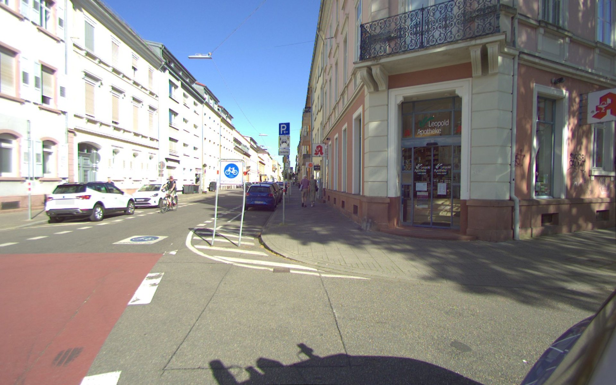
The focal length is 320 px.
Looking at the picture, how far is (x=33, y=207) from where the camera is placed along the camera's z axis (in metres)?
15.4

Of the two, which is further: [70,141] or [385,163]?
[70,141]

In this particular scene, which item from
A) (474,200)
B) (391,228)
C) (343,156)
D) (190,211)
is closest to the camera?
(474,200)

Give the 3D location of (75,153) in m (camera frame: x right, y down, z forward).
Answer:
(-13.22, -1.95, 18.41)

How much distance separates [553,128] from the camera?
8778mm

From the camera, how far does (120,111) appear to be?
911 inches

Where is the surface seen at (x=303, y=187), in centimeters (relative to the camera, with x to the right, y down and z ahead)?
(-6, -10, 1821)

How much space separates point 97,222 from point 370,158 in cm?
1023

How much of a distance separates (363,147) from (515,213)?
14.5 ft

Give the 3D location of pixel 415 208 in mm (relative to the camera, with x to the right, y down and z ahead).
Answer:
(3700, 612, 10548)

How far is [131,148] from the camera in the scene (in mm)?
24754

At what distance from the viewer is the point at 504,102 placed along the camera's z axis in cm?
723

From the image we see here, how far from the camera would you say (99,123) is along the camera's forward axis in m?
20.7

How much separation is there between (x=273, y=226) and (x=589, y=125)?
31.3 ft

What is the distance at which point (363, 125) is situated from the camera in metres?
10.1

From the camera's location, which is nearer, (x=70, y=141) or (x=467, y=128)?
(x=467, y=128)

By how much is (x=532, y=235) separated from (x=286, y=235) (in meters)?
6.17

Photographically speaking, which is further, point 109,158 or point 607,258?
point 109,158

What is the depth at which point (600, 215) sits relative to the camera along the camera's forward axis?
927cm

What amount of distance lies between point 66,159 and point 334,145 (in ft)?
48.3

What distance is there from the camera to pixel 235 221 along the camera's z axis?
1263cm

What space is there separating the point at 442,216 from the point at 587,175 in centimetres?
392

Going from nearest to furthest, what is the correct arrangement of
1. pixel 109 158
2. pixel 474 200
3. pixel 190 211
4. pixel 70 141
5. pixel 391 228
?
pixel 474 200 < pixel 391 228 < pixel 190 211 < pixel 70 141 < pixel 109 158
